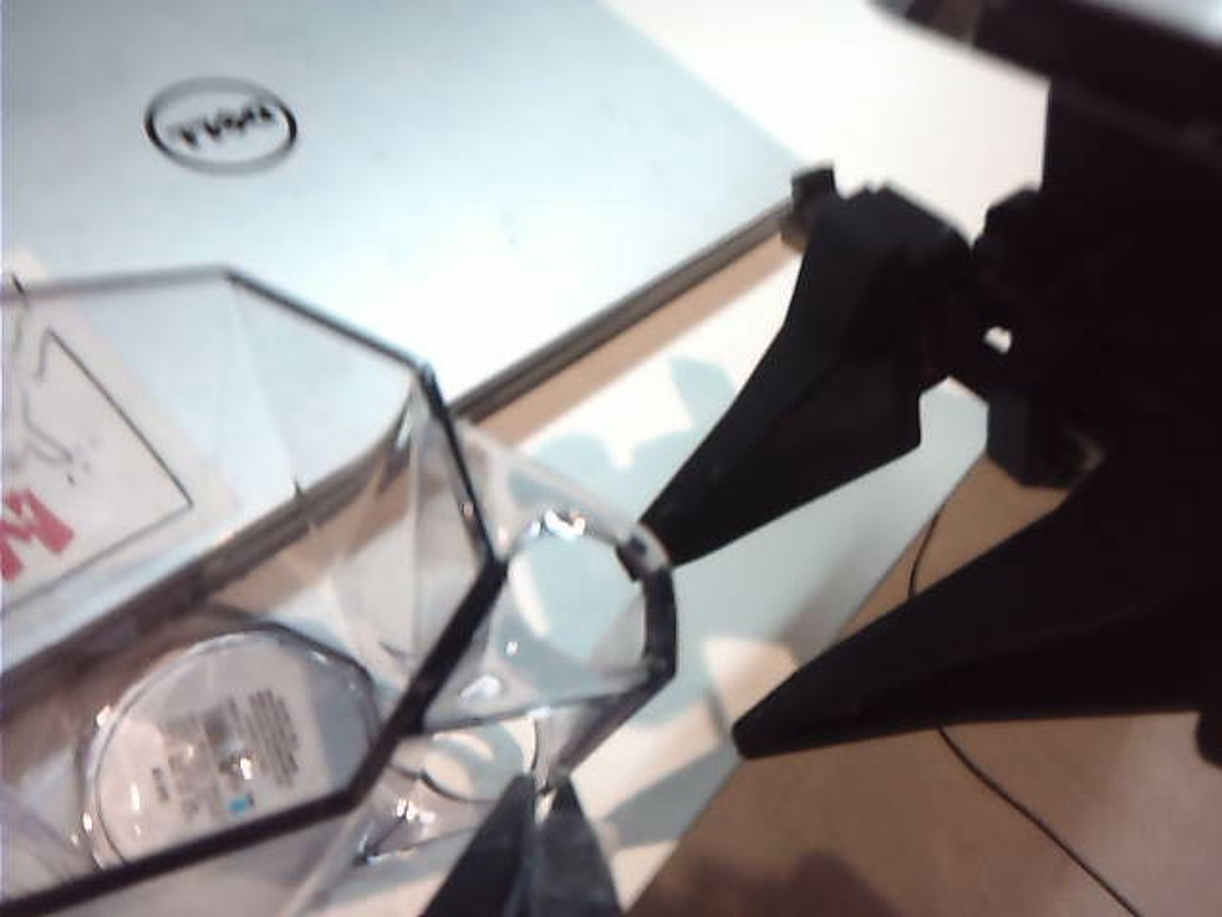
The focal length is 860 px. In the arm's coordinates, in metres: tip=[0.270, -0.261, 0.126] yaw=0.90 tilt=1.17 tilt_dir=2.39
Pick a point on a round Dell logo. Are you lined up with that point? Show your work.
Round Dell logo: at (220, 125)
Where the gripper would land if lowered vertically: below the picture
Offset right in the picture ≈ -0.100 m
Offset up in the picture ≈ 0.199 m
Picture right, in the arm's axes = (cos(yaw), sin(yaw)) = (cos(0.90), sin(0.90)) = (0.622, 0.783)
Picture up, in the arm's axes = (-sin(yaw), cos(yaw)) = (-0.783, 0.622)
Move = offset right × picture right + offset up × picture up = -0.100 × (0.622, 0.783) + 0.199 × (-0.783, 0.622) = (-0.218, 0.045) m
Target = tip + move = (0.270, -0.261) + (-0.218, 0.045) = (0.052, -0.216) m
Length of the move = √((-0.218)² + 0.045²) = 0.223 m
Lined up (within 0.02 m)? 0.223 ≥ 0.02, so no
